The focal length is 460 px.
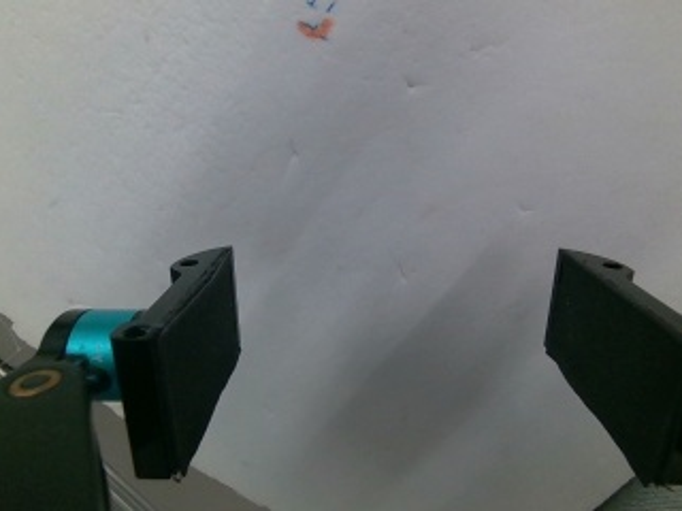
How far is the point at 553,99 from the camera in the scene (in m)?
0.116

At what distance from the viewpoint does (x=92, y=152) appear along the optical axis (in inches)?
5.69

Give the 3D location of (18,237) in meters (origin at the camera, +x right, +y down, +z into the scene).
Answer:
(-0.108, -0.006, 0.155)

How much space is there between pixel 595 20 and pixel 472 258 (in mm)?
66

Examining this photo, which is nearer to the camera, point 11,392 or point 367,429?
point 11,392

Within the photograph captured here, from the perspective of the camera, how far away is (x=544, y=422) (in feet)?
0.425

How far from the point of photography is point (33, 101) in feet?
0.479

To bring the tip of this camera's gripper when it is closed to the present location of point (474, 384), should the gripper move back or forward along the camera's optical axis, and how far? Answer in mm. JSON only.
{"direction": "forward", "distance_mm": 18}

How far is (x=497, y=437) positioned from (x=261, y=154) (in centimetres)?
10.7

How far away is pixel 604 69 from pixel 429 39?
0.143 feet

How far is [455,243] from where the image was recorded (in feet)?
0.414

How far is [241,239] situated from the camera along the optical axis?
0.455 ft

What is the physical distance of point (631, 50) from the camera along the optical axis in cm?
11.1

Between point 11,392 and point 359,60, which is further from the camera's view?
point 359,60

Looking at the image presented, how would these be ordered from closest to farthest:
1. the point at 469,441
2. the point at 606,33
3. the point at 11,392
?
the point at 11,392, the point at 606,33, the point at 469,441

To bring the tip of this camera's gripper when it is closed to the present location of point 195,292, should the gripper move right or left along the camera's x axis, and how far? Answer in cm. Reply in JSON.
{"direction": "left", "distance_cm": 3.7}

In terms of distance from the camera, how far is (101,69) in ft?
0.457

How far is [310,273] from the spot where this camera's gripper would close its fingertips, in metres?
0.031

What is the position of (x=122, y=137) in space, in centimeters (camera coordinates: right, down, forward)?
(-6.7, -3.6, 14.2)

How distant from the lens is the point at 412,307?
0.132 metres

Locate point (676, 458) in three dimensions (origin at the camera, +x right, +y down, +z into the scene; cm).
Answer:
(5.0, 3.0, 6.7)

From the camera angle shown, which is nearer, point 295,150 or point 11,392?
point 11,392

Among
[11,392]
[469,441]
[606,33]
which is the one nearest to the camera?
[11,392]

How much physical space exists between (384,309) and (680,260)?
77 millimetres

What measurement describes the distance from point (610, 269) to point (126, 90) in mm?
137

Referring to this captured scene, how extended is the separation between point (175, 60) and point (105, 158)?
3.8cm

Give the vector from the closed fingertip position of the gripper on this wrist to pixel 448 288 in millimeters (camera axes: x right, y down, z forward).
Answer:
(19, 2, 15)
